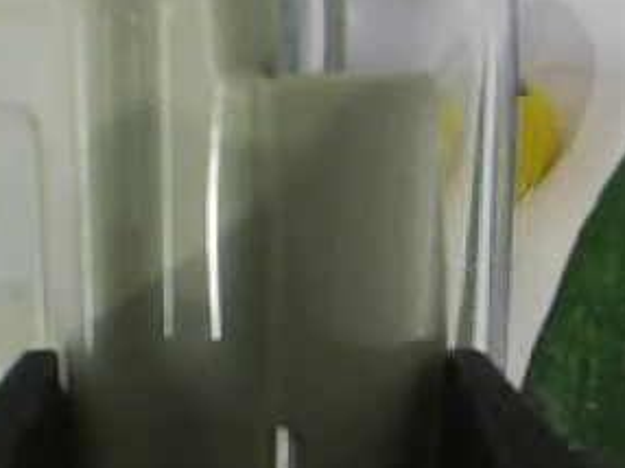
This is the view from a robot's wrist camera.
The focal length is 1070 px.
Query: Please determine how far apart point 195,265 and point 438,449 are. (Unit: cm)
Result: Roughly 3.3 cm
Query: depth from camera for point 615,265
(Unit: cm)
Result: Roughly 27.4 cm
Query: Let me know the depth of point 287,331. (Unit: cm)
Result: Roughly 8.9 cm
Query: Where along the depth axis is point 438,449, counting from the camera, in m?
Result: Roughly 0.107 m
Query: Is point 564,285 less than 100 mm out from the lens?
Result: No
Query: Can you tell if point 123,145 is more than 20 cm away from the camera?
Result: No
